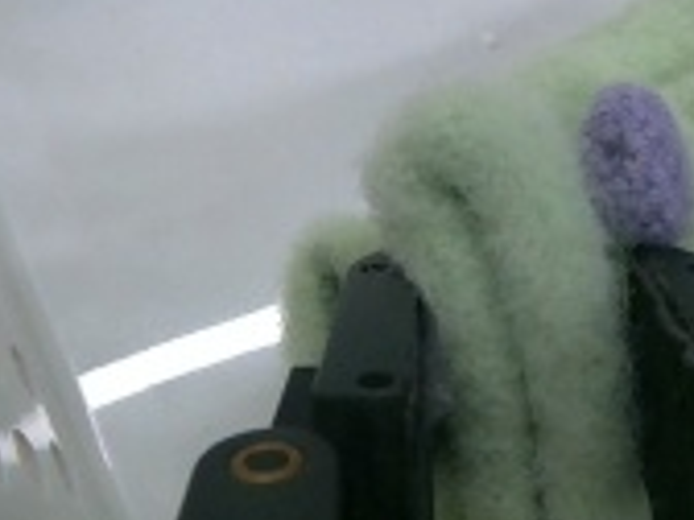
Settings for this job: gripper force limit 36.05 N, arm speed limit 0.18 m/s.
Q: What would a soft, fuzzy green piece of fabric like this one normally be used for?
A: Soft, fuzzy fabric like this is normally used for wiping, drying or keeping something warm.
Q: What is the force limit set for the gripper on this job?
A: The gripper force limit is 36.05 N.
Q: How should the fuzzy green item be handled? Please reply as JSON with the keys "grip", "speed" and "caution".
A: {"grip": "gentle but firm pinch on a fold", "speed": "slow", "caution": "avoid snagging the fibres"}
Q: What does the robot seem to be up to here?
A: Gripping soft fabric
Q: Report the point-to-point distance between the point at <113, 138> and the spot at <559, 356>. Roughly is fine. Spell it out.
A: Ten centimetres
